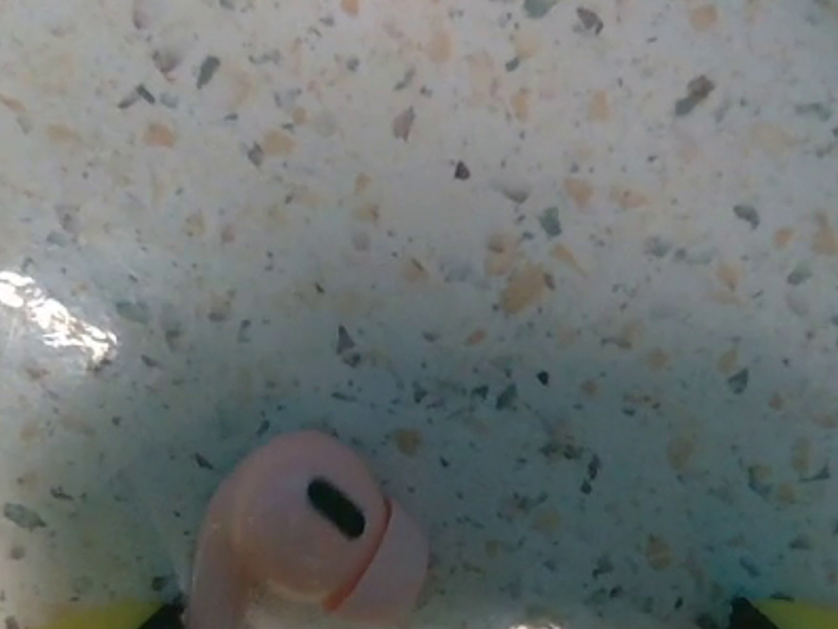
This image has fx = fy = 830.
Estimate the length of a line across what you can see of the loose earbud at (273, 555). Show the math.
Actual size ≈ 2.4 cm
Endpoints: (186, 595), (394, 501)
Size in pixels = √((394 − 186)² + (595 − 501)²) = 228 px
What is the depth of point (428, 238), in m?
0.082
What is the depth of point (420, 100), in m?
0.078
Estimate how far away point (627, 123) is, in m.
0.079
